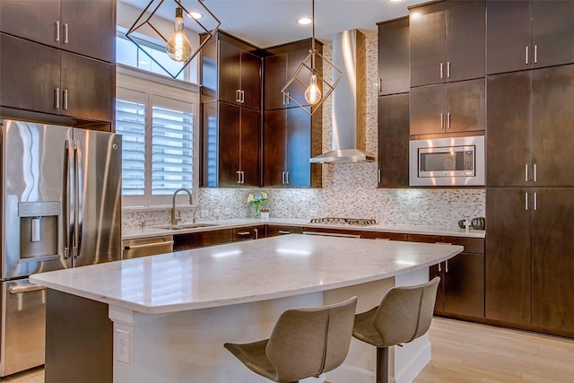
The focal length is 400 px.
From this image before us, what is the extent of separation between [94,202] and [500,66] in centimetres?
386

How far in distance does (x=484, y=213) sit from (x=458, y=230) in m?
0.46

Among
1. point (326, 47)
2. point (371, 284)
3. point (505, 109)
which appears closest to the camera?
point (371, 284)

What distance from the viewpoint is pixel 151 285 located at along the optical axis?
66.9 inches

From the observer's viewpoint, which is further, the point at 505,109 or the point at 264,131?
the point at 264,131

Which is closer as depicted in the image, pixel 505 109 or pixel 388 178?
pixel 505 109

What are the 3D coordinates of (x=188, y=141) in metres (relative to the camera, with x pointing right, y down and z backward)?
(-1.19, -0.61, -4.91)

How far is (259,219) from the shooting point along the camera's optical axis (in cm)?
567

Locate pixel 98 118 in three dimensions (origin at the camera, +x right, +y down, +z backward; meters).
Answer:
(-1.60, -0.62, -3.44)

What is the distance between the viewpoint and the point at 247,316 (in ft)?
6.80

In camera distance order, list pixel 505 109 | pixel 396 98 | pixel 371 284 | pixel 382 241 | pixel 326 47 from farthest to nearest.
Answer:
pixel 326 47
pixel 396 98
pixel 505 109
pixel 382 241
pixel 371 284

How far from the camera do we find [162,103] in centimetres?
458

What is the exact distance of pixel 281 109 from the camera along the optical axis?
5473 mm

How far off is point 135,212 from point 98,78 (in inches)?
58.2

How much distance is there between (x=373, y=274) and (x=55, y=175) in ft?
8.12

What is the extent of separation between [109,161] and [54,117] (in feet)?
1.83

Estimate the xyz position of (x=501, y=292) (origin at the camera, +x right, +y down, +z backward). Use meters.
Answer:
(2.02, 0.95, -3.80)

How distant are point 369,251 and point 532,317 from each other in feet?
6.90

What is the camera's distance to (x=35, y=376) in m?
2.88

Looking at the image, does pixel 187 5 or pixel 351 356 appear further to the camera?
pixel 187 5

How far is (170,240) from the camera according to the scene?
12.9 ft

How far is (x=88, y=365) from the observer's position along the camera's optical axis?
1786 mm

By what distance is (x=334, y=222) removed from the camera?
489 cm
